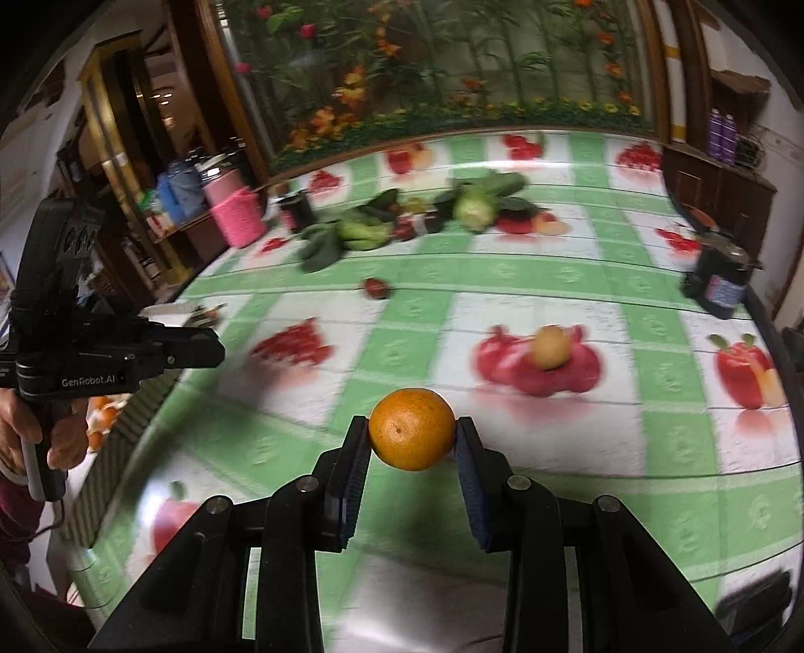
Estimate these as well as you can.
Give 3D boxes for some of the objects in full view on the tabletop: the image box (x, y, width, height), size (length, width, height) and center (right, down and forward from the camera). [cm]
- brown round fruit: [531, 325, 40, 46]; [2.4, 1.9, 2.3]; [9.0, 1.5, 17.3] cm

